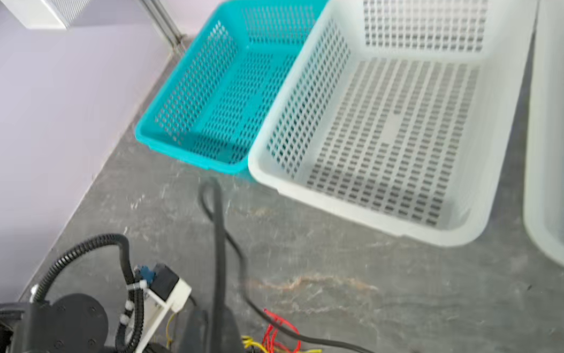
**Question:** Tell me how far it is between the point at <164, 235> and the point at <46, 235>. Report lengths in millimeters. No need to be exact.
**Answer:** about 318 mm

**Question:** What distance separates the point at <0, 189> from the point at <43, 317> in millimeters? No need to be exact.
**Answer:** about 478 mm

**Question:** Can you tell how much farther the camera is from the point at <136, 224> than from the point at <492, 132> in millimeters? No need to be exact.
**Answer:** about 224 mm

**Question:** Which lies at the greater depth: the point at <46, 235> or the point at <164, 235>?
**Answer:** the point at <46, 235>

